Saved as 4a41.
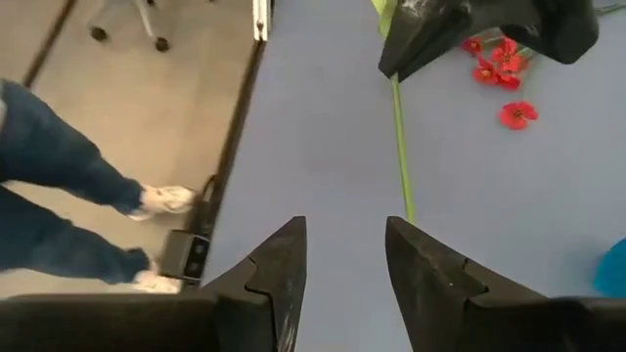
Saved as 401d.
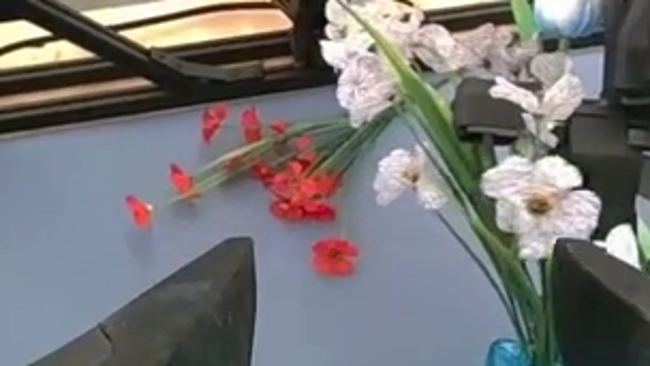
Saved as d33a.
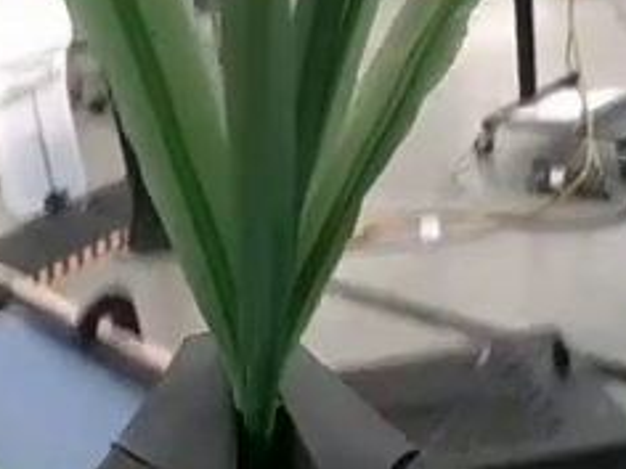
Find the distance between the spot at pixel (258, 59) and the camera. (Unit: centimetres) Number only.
8.0

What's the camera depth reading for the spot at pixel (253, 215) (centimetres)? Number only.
8.5

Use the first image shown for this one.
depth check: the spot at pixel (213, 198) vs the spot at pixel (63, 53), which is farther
spot at pixel (63, 53)

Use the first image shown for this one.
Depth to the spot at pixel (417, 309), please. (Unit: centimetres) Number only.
7.9

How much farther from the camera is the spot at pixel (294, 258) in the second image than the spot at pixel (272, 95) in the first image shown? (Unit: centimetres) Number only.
14.2

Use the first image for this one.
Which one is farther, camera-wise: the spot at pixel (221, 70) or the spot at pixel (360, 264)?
spot at pixel (221, 70)

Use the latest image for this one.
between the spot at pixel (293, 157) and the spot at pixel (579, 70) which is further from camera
spot at pixel (579, 70)

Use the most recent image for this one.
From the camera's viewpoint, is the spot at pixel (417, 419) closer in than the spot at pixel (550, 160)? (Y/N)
Y.

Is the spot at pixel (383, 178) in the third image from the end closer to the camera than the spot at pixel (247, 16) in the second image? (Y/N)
Y.

